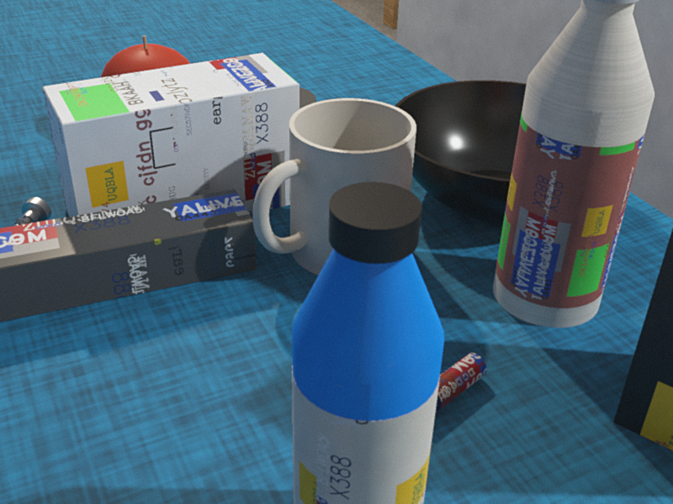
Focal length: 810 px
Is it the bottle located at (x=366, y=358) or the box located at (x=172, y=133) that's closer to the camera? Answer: the bottle
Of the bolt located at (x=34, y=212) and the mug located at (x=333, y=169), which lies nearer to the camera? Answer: the mug
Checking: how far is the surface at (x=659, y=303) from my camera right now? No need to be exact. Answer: roughly 0.37 metres
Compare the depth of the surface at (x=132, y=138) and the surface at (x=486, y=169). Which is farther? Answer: the surface at (x=486, y=169)
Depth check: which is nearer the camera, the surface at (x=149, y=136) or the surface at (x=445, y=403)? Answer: the surface at (x=445, y=403)
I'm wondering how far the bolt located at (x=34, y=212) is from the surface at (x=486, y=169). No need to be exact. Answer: roughly 0.34 metres
